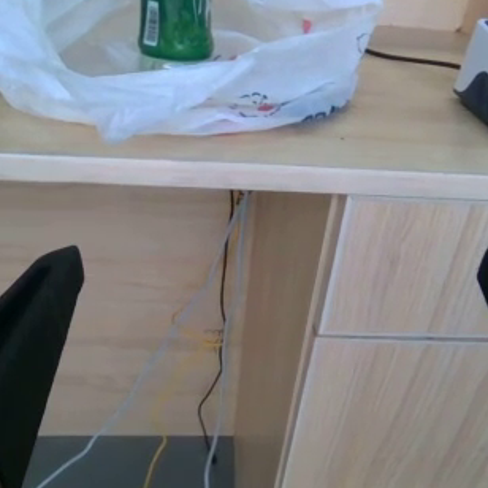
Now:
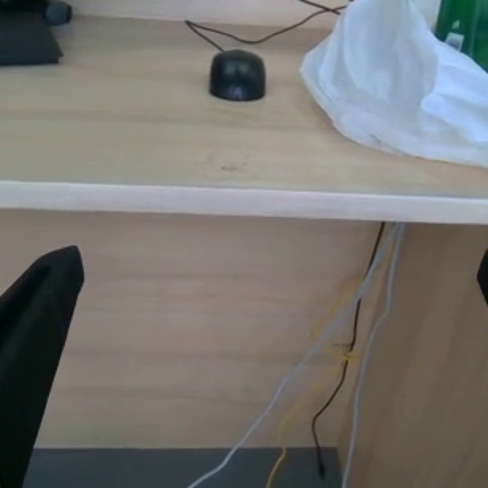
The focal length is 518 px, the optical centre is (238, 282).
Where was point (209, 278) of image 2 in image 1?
hidden
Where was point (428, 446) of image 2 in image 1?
[254, 430]
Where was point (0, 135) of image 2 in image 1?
out of view
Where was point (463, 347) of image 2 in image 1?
[264, 328]
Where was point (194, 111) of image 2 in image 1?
out of view
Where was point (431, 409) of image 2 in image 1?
[256, 393]
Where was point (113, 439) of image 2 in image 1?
out of view
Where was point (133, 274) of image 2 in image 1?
out of view
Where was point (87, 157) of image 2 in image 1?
out of view
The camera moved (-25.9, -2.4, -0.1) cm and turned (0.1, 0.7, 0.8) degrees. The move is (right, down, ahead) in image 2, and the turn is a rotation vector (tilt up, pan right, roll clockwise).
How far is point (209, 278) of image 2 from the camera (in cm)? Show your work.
Match in image 1: hidden, so can't triangulate
Estimated depth ≈ 89.5 cm
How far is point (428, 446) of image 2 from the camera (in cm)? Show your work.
Match in image 1: (254, 430)
Lens distortion: small
Without the rotation = (254, 430) rotated by (-0.1, -0.7, -0.8) degrees = (250, 431)
Shift in x = 250 − 428 = -178 px
Pixels from centre = 250 − 238 = 12 px
Depth = (focal length × move right − pixels from centre × move ahead) ÷ shift = (518 × (-25.9) − 12 × (-0.1)) ÷ (-178) = (-13416.2 − (-1.2)) ÷ (-178) = -13415 ÷ (-178) = 75.4 cm
